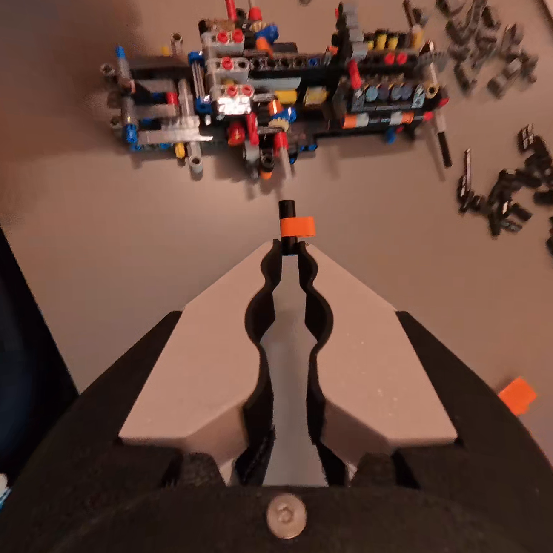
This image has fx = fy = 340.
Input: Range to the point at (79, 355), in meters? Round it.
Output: 0.18 m.
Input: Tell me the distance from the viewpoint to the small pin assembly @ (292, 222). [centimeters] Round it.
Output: Depth: 15 cm.
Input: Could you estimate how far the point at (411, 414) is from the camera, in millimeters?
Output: I'd say 67 mm.
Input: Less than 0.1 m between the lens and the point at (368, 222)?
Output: no
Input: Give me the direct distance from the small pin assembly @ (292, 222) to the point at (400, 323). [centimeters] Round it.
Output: Somewhere around 7 cm.
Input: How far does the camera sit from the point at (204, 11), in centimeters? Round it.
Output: That's 23 cm.
